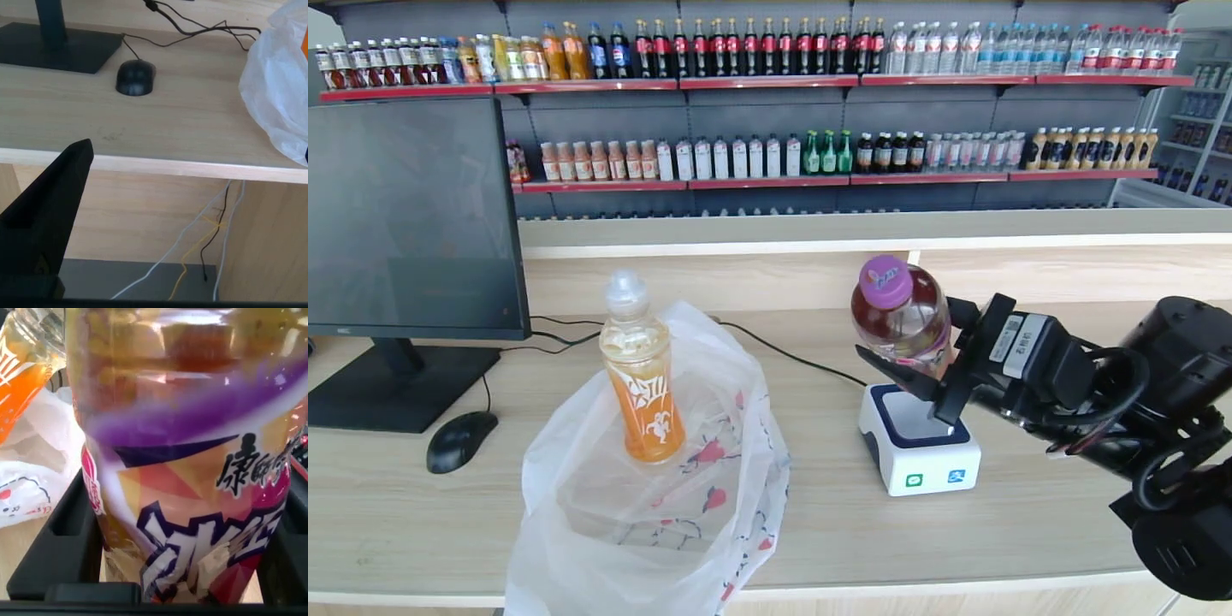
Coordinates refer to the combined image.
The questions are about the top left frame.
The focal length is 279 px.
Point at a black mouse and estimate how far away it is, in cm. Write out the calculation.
Location: (136, 77)
Edges: (116, 77), (154, 77)
Size in the image = 154 - 116 = 38 px
True size ≈ 5.0 cm
Distance from the camera = focal length × true size / size in the image = 279 × 5.0 / 38 = 36.7 cm
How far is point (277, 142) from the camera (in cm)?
28.3
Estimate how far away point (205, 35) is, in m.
0.608
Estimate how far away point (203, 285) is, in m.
1.077
